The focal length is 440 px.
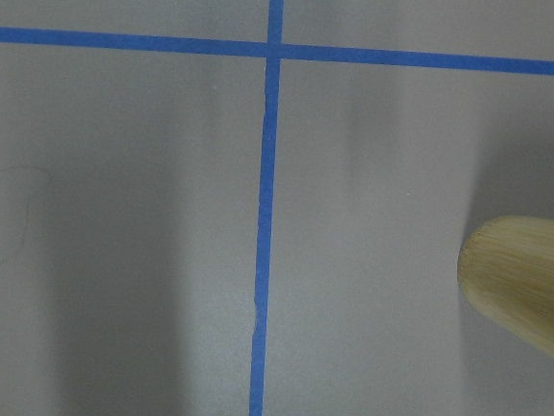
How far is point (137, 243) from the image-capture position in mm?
318

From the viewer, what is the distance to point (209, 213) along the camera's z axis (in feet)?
1.049

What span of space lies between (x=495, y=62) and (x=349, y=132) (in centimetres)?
11.7

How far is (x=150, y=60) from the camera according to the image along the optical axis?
308 millimetres

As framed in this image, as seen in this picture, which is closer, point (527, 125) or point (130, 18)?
point (130, 18)

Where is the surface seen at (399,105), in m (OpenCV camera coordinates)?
(0.088, -0.074, 0.322)

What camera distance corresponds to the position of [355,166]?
32.4 cm

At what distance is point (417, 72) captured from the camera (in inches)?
12.63

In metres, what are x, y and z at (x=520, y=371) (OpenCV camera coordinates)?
(0.189, 0.127, 0.345)

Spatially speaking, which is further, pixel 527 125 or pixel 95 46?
pixel 527 125

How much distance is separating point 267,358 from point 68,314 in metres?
0.149

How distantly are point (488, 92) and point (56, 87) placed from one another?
0.308m

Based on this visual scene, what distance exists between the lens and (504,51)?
32.4 cm

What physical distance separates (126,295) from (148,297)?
0.016 metres

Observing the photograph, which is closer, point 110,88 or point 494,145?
point 110,88

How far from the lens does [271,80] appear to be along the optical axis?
0.315 meters

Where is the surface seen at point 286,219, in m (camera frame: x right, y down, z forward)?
(0.007, 0.009, 0.324)

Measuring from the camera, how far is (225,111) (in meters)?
0.315

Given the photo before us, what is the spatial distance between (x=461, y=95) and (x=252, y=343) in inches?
9.37

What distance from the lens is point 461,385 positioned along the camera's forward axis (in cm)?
34.3

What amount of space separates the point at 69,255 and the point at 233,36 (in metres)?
0.194
